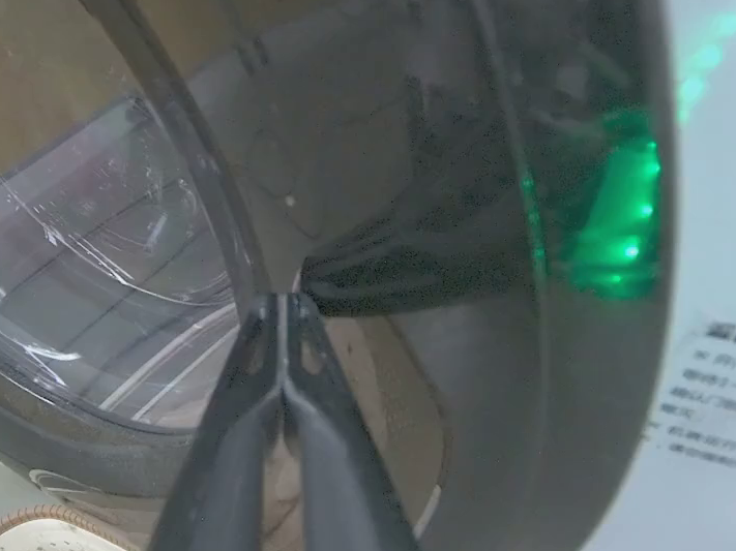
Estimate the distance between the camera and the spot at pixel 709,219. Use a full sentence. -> The distance between the lens and the spot at pixel 709,219 is 104 mm.
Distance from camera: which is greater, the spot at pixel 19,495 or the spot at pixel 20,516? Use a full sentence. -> Between the spot at pixel 19,495 and the spot at pixel 20,516, the object deeper in the scene is the spot at pixel 19,495.
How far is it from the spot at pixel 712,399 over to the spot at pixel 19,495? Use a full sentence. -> The estimated distance from the spot at pixel 19,495 to the spot at pixel 712,399 is 722 mm.
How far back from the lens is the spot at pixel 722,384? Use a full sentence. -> The spot at pixel 722,384 sits 128 mm from the camera.
